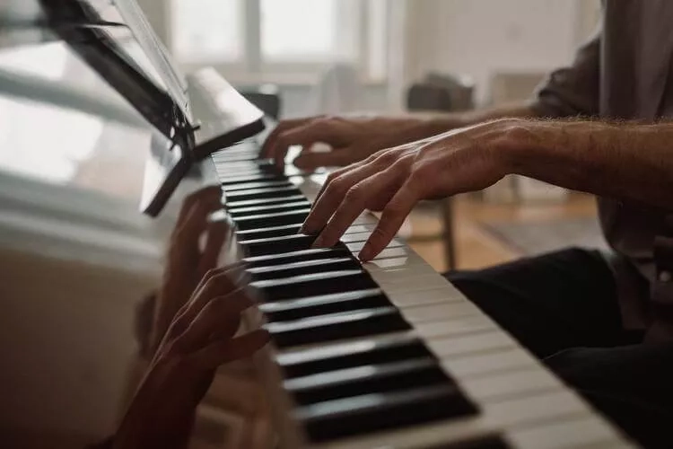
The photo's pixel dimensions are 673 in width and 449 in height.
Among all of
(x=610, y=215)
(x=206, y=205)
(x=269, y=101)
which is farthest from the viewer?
(x=269, y=101)

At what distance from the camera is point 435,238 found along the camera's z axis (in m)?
2.54

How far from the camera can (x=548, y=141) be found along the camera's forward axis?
648mm

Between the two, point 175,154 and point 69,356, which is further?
point 175,154

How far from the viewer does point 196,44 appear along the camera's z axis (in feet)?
12.6

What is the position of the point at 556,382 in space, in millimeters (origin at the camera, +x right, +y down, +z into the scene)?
(125, 89, 413)

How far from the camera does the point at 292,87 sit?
12.6ft

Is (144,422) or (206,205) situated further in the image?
(206,205)

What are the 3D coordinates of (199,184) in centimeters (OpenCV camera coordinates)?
(-18, -5, 94)

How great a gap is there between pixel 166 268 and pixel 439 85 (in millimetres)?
2125

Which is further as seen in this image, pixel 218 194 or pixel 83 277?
pixel 218 194

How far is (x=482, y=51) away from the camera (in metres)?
3.89

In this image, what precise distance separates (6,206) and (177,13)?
3.16 metres

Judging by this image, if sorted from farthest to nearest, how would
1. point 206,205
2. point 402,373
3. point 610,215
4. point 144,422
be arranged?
point 610,215 → point 206,205 → point 144,422 → point 402,373

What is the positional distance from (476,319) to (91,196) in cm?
60

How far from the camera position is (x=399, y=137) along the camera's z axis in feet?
3.63

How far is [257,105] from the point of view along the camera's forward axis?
3.54 ft

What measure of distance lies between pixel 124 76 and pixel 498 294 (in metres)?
0.61

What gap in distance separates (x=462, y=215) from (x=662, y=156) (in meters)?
2.98

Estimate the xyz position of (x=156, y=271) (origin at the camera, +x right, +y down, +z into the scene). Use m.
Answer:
(-0.19, 0.05, 0.75)

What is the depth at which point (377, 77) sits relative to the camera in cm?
390

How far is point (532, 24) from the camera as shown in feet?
12.7

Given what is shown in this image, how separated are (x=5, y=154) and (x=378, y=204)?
20.8 inches
